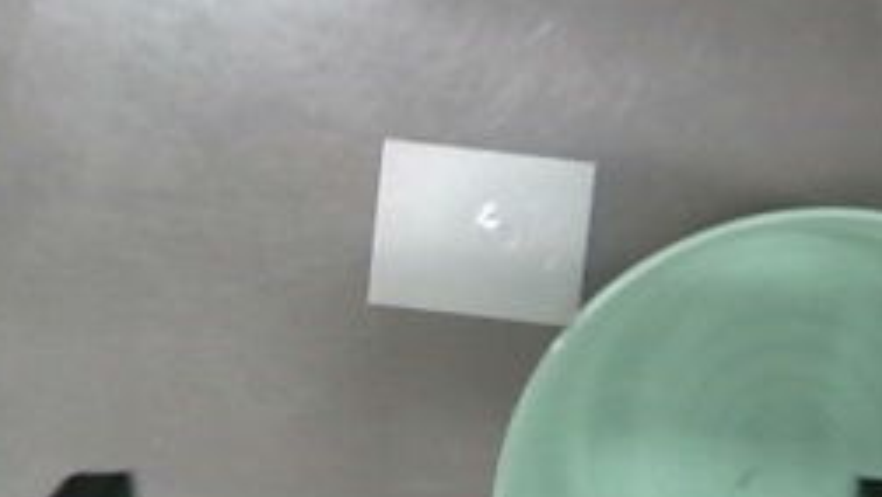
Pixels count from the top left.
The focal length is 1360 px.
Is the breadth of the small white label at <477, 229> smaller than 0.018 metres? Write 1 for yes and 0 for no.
0

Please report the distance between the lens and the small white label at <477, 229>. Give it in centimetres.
28.7 centimetres

